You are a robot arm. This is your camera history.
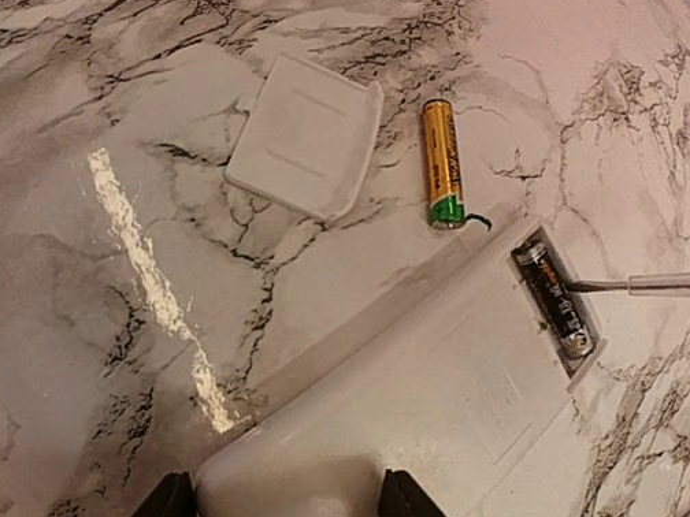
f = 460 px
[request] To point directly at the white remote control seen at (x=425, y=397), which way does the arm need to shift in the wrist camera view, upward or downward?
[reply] Up, in the image.
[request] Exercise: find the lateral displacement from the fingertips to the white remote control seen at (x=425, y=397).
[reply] Around 33 mm to the right.
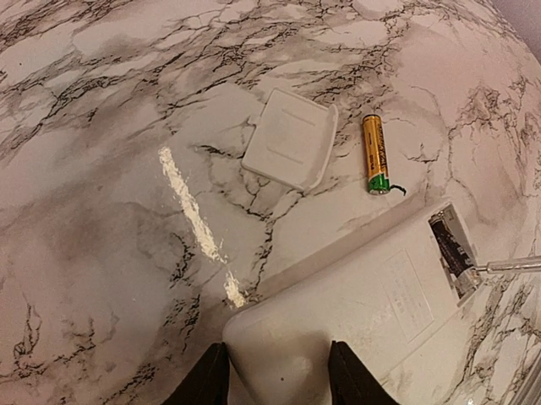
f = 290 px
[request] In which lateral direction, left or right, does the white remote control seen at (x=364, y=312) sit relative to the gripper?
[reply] right
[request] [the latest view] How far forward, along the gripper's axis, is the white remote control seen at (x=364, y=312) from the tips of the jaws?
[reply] I'd say 14 mm.
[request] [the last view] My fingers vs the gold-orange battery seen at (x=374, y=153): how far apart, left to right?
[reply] 48 mm to the right.
